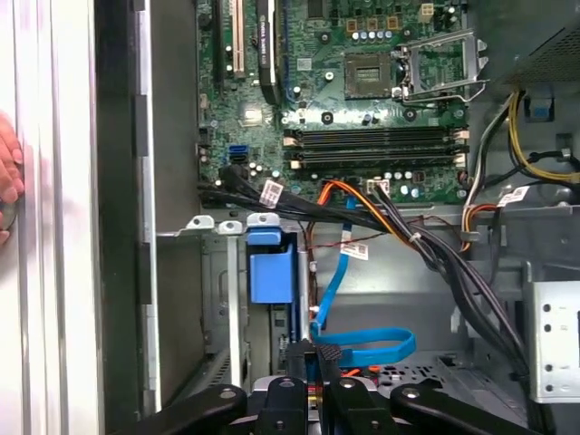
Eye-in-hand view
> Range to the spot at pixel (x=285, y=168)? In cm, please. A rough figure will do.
~33 centimetres.
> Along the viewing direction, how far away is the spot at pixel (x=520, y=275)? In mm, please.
~325 millimetres.
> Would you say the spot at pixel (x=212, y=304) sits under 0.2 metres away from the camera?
Nope.
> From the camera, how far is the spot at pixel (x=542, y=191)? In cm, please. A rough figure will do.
~31 centimetres.
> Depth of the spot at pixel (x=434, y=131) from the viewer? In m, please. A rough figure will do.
~0.32 metres.
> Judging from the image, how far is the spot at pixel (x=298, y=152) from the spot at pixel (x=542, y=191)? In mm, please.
~217 millimetres.
